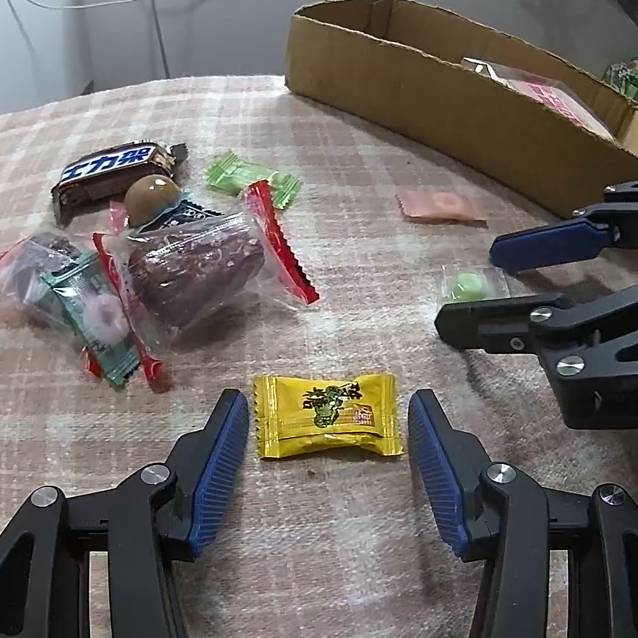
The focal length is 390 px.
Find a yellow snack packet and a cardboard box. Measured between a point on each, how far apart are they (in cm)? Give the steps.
Yellow snack packet: at (302, 415), depth ≈ 11.6 cm
Cardboard box: at (380, 59), depth ≈ 19.6 cm
Offset in the image plane ≈ 17.8 cm
Depth offset = 19.6 - 11.6 = 8.0 cm
Distance = sqrt(offset in the image plane^2 + depth offset^2) = sqrt(17.8^2 + 8.0^2) = 19.5 cm
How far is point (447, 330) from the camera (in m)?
0.14
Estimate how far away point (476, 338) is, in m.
0.13
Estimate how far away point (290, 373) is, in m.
0.13
